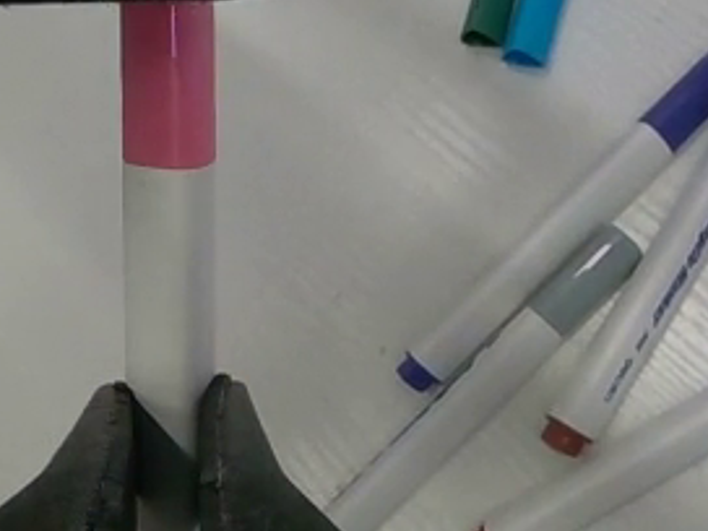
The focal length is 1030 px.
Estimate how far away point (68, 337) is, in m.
0.35
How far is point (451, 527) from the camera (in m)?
0.27
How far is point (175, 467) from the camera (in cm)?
12.1
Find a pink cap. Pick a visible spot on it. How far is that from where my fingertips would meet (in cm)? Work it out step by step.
Where the fingertips would meet: pixel (176, 406), depth ≈ 14.9 cm
Pink cap: pixel (170, 84), depth ≈ 13.0 cm
Ahead = object depth - fingertip depth = 13.0 - 14.9 = -1.9 cm
Right of the fingertips ≈ 0.0 cm
Down from the fingertips ≈ -4.3 cm
Distance = sqrt(ahead^2 + right^2 + down^2) = sqrt((-1.9)^2 + 0.0^2 + (-4.3)^2) = 4.7 cm
